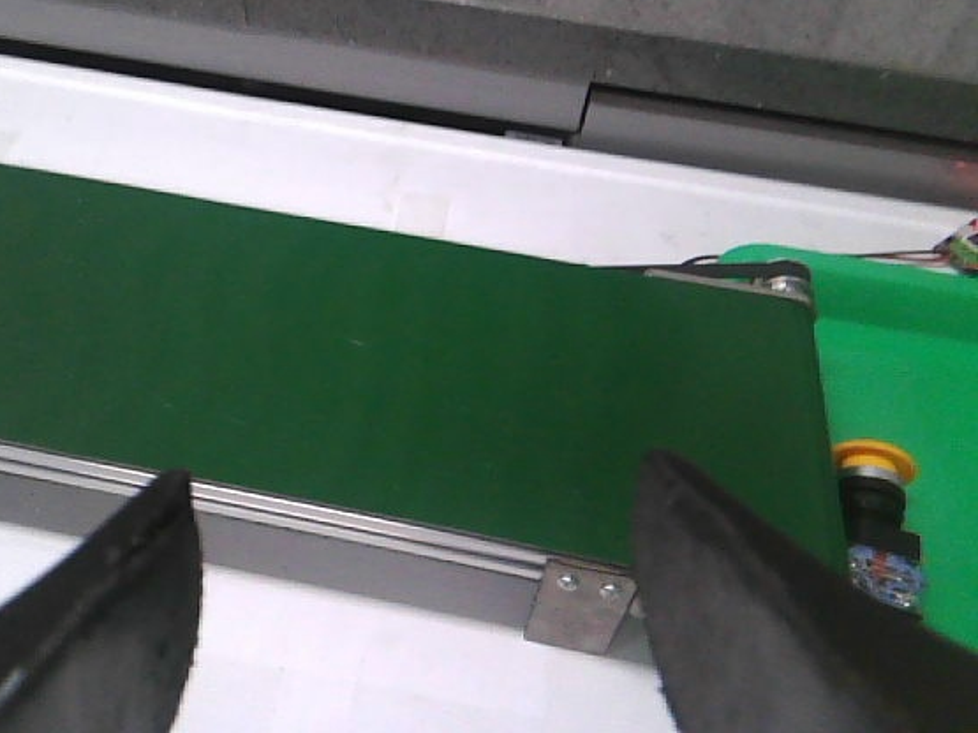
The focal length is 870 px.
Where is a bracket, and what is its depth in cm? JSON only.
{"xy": [580, 601], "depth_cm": 33.3}
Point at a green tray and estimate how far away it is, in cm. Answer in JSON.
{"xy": [897, 346], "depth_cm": 47.8}
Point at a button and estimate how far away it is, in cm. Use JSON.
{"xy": [876, 487], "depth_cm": 38.4}
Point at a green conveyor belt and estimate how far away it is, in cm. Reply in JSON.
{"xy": [291, 346], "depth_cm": 37.6}
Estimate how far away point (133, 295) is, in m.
0.390
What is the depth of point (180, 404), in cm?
35.4
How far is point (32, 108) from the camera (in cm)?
57.9
